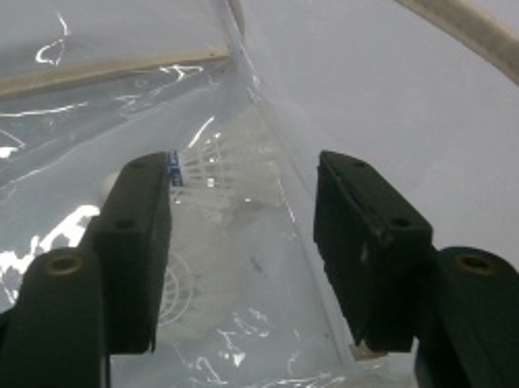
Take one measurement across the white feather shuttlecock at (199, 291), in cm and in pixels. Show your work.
Real size ≈ 7.3 cm
Edge pixels: (193, 338), (209, 221)
Size in the image = sqrt((209 - 193)^2 + (338 - 221)^2) = 118 px
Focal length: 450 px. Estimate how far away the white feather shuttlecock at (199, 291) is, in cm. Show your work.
Distance from the camera = focal length * real size / size in the image = 450 * 7.3 / 118 = 27.8 cm
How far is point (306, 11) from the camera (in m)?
0.375
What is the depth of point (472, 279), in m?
0.065
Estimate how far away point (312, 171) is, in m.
0.328
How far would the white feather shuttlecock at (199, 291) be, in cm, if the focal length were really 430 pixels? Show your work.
Distance from the camera = focal length * real size / size in the image = 430 * 7.3 / 118 = 26.6 cm
